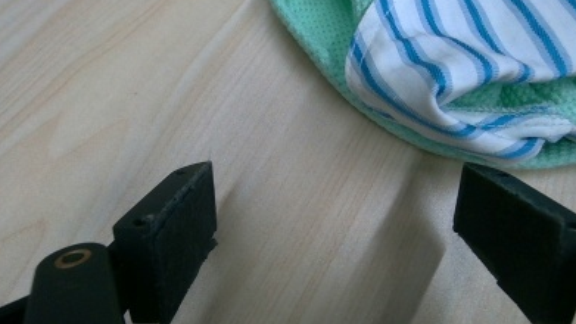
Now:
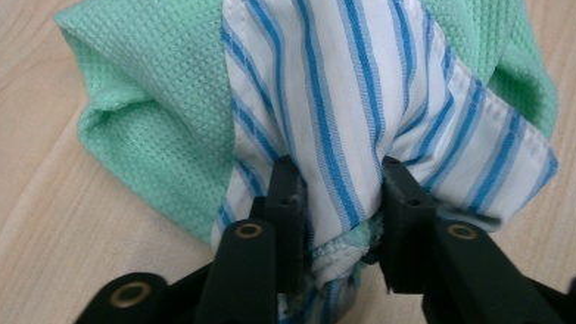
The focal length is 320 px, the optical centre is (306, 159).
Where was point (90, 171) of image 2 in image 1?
[253, 49]
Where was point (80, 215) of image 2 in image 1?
[243, 83]
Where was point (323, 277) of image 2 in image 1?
[473, 147]
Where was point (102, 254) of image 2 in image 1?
[262, 116]
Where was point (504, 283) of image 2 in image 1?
on the gripper
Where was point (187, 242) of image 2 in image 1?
[339, 116]
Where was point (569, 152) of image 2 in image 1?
out of view
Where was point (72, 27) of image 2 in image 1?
out of view
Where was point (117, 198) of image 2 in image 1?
[277, 73]
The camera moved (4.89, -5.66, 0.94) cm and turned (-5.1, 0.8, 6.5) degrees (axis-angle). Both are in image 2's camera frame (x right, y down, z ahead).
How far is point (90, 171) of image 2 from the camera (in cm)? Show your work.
In image 1: (253, 49)
Lens distortion: small
With the camera's turn undone = (253, 49) rotated by (5.1, -0.8, -6.5) degrees = (232, 23)
Shift in y = 23 − 171 = -148 px
Pixels from centre = 23 − 159 = -136 px
Depth = (focal length × move down − pixels from centre × move ahead) / shift = (320 × (-5.66) − (-136) × 0.94) / (-148) = (-1811.2 − (-127.84)) / (-148) = -1683.36 / (-148) = 11.4 cm
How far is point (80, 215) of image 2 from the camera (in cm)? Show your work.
In image 1: (243, 83)
Lens distortion: small
With the camera's turn undone = (243, 83) rotated by (5.1, -0.8, -6.5) degrees = (227, 60)
Shift in y = 60 − 215 = -155 px
Pixels from centre = 60 − 159 = -99 px
Depth = (focal length × move down − pixels from centre × move ahead) / shift = (320 × (-5.66) − (-99) × 0.94) / (-155) = (-1811.2 − (-93.06)) / (-155) = -1718.14 / (-155) = 11.1 cm
